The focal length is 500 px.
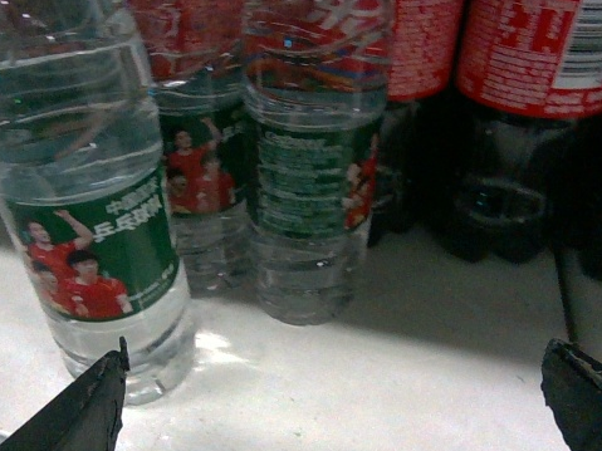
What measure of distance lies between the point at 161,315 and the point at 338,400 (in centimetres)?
9.6

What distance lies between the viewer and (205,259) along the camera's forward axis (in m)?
0.271

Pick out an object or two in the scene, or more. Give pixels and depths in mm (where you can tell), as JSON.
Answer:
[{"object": "water", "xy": [76, 165]}, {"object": "shelf", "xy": [399, 413], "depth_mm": 233}]

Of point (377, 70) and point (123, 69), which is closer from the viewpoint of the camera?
point (123, 69)

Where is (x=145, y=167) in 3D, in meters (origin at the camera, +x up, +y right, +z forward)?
(0.019, -0.052, 0.169)

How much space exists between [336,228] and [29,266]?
12.9 centimetres

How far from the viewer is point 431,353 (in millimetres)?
263

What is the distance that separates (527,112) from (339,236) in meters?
0.109

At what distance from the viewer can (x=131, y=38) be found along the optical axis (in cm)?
15.5

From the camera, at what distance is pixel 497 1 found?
23.6cm

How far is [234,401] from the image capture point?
236mm

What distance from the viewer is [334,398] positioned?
0.784 ft

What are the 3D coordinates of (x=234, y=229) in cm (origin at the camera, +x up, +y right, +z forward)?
(-0.2, -3.5, 26.4)

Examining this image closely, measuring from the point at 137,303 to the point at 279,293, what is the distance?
0.298ft

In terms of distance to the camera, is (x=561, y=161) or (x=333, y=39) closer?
(x=333, y=39)

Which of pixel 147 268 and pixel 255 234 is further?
pixel 255 234

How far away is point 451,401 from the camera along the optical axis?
24.0cm

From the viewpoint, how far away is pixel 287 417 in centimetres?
23.0
